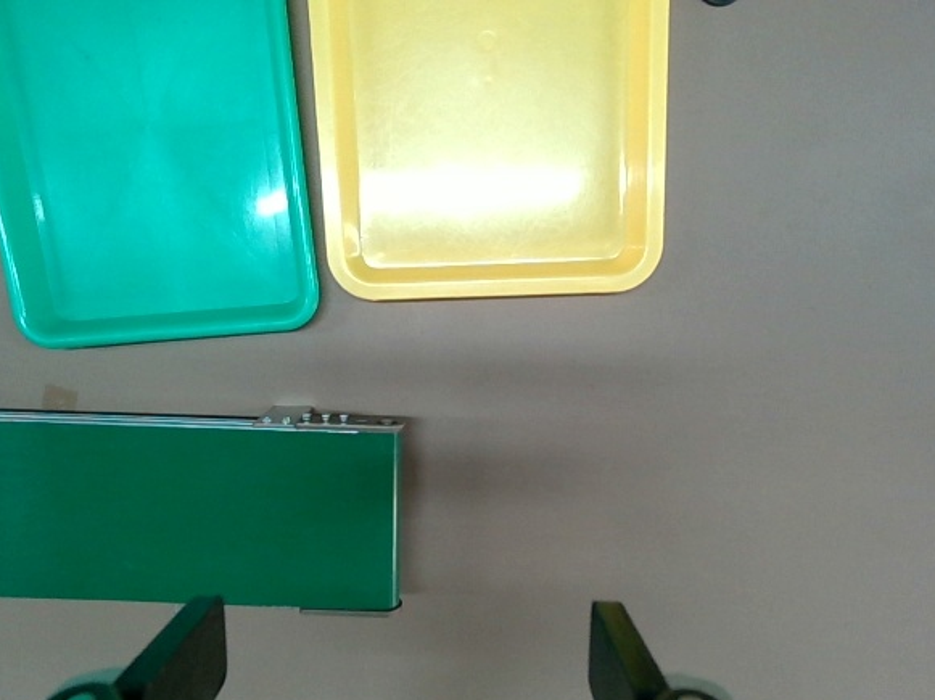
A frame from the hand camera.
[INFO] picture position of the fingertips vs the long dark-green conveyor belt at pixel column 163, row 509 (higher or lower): lower
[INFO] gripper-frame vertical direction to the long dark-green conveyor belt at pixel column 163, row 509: down
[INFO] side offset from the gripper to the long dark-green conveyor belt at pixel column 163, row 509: left by 21 cm
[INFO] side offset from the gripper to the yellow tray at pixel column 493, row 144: right by 5 cm
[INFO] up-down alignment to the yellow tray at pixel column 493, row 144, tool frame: up by 22 cm
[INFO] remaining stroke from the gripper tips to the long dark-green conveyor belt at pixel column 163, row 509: 32 cm
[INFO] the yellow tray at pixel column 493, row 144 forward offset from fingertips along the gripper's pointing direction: 36 cm
